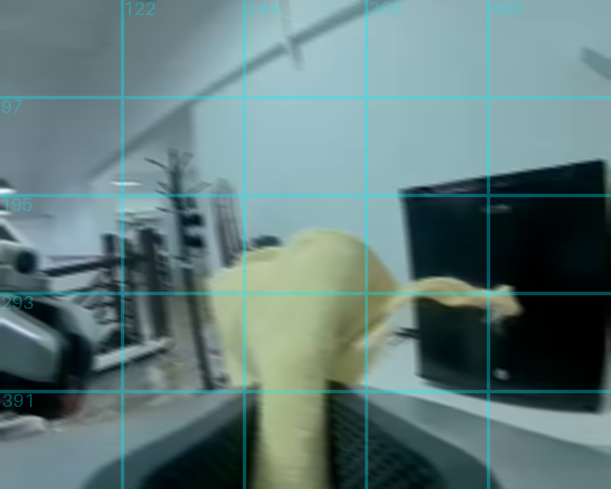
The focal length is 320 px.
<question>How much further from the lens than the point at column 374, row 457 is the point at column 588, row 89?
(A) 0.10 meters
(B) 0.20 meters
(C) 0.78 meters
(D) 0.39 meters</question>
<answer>C</answer>
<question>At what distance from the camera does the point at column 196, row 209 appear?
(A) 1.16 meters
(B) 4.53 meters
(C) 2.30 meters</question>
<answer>C</answer>
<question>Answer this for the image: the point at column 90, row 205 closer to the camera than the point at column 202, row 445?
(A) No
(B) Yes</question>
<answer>A</answer>
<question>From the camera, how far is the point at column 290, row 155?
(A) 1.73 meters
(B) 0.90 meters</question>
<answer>A</answer>
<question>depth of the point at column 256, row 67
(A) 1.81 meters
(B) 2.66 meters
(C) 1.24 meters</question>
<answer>A</answer>
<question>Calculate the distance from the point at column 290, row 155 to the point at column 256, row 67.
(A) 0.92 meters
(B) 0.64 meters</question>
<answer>B</answer>
